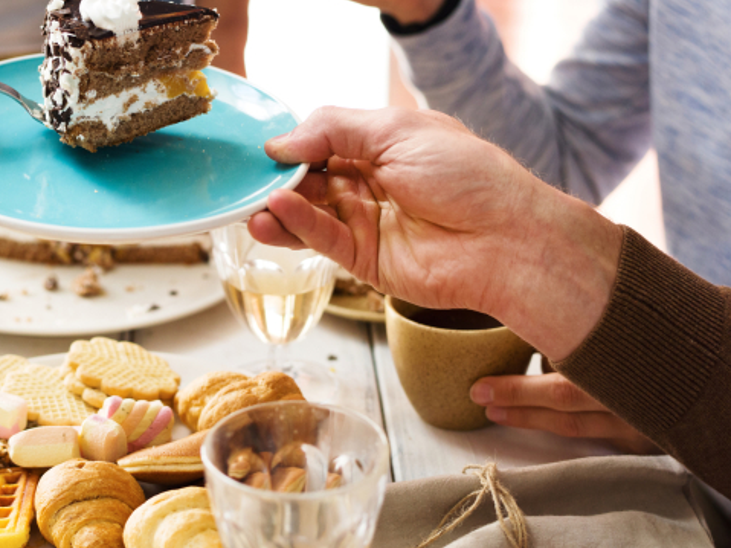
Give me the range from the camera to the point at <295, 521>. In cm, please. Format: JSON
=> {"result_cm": 56.3}
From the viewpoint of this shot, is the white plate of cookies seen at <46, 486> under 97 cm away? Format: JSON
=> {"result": true}
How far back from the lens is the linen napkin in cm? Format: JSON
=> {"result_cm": 69.1}
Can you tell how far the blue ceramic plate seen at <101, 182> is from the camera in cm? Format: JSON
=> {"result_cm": 73.5}
